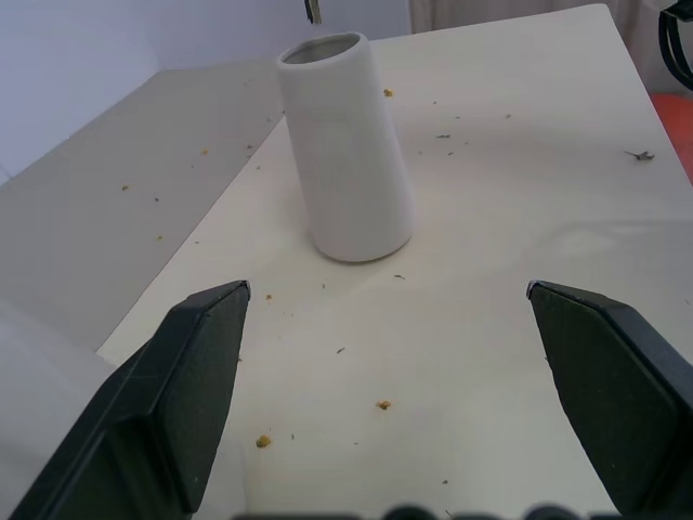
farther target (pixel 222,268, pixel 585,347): Pixel 222,268
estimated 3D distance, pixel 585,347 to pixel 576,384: 9 mm
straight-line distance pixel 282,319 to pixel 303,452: 95 mm
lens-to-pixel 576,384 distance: 85 mm
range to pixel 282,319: 288 mm
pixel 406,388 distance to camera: 229 mm
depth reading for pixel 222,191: 439 mm
